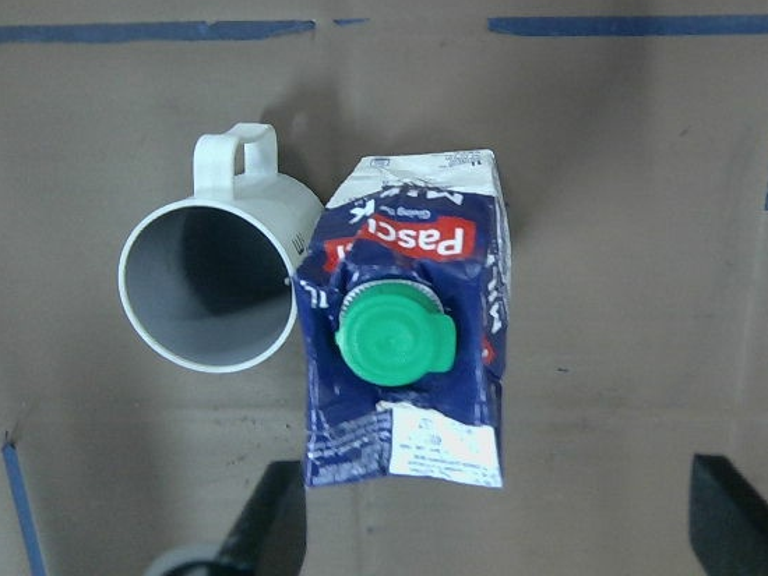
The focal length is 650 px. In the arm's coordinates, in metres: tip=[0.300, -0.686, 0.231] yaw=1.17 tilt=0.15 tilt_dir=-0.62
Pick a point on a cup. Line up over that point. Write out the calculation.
Cup: at (205, 275)
Spot straight below the gripper: (489, 401)
Error right in the picture ≈ -0.151 m
Error up in the picture ≈ -0.005 m (as if seen from straight overhead; perspective puts the point's pixel above the landing spot)
Picture right, in the arm's axes = (cos(yaw), sin(yaw)) = (cos(1.17), sin(1.17)) = (0.390, 0.921)
Picture up, in the arm's axes = (-sin(yaw), cos(yaw)) = (-0.921, 0.390)
Move = error right × picture right + error up × picture up = -0.151 × (0.390, 0.921) + (-0.005) × (-0.921, 0.390) = (-0.054, -0.141) m
Target = tip + move = (0.300, -0.686) + (-0.054, -0.141) = (0.246, -0.827) m
Length of the move = √((-0.054)² + (-0.141)²) = 0.151 m
Lined up before the move (within 0.02 m)? 0.151 ≥ 0.02, so no
